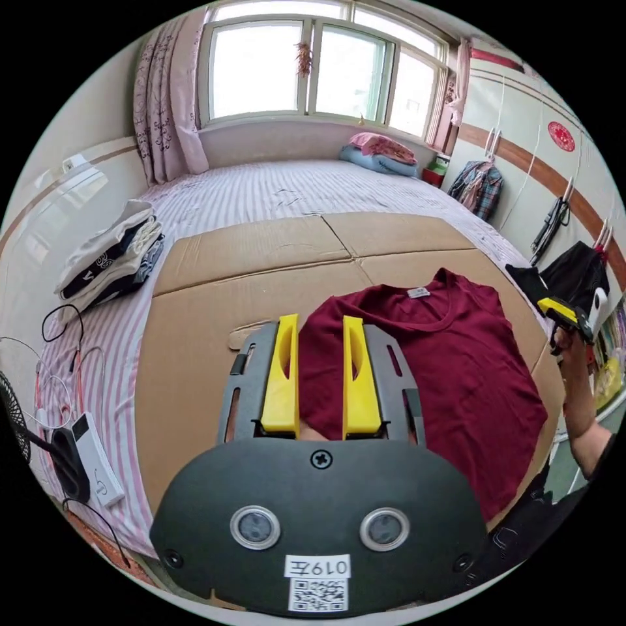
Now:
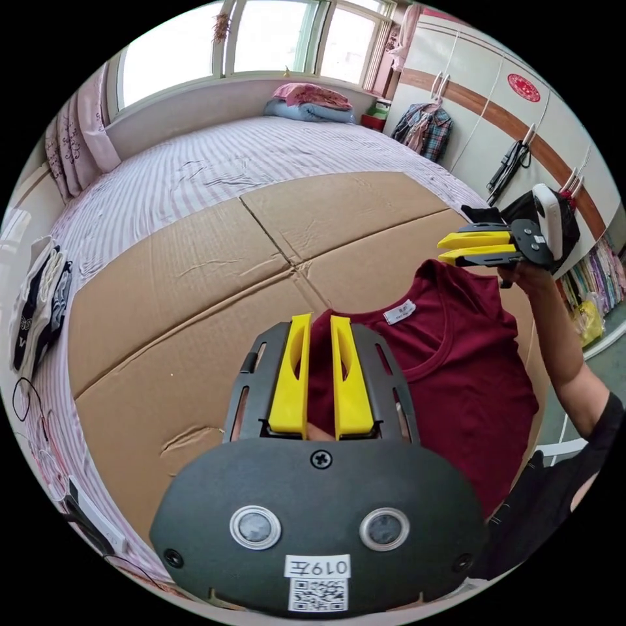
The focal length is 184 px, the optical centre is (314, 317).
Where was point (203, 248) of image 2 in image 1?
[312, 262]
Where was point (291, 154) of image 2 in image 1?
[370, 203]
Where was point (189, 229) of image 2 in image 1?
[298, 246]
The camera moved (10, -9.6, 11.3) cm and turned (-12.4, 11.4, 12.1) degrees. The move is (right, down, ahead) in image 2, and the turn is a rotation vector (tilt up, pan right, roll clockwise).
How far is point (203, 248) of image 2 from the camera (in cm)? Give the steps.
In image 1: (312, 262)
Lens distortion: too large to triangulate
Depth ≈ 35.0 cm
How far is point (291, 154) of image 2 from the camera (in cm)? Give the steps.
In image 1: (370, 203)
Lens distortion: too large to triangulate
Depth ≈ 66.9 cm
